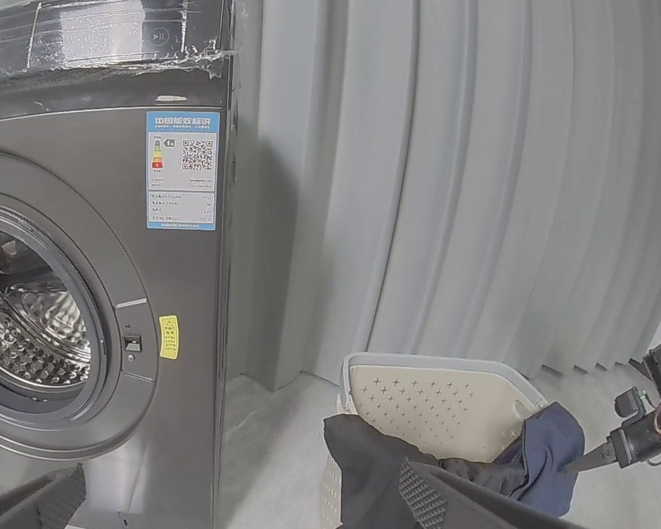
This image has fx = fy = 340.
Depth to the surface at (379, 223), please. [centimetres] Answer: About 91.5 centimetres
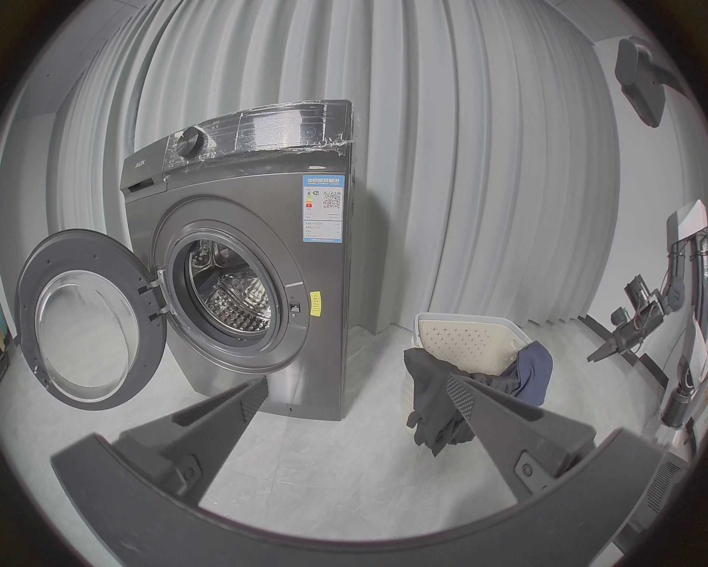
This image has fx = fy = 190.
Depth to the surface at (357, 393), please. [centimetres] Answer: About 68.8 centimetres
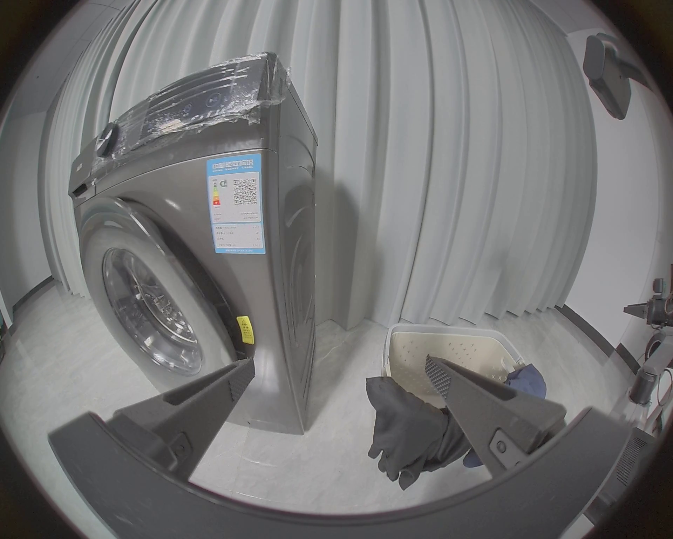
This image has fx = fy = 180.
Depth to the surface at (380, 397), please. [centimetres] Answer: About 29.6 centimetres
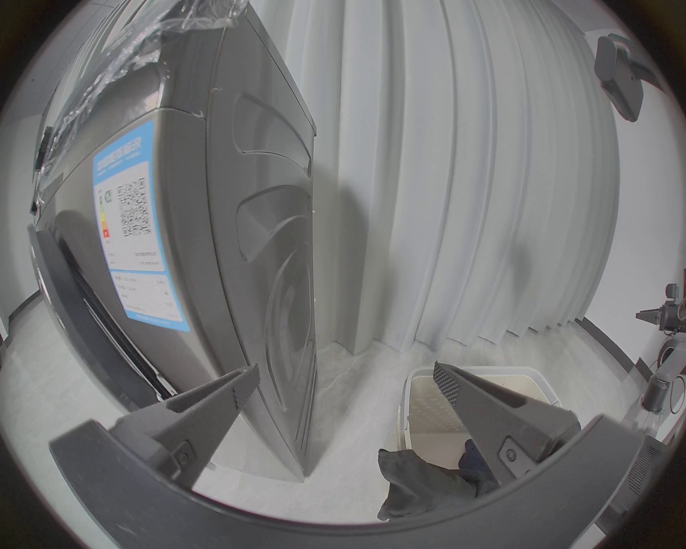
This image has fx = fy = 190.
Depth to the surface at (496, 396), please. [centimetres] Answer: About 5.3 centimetres
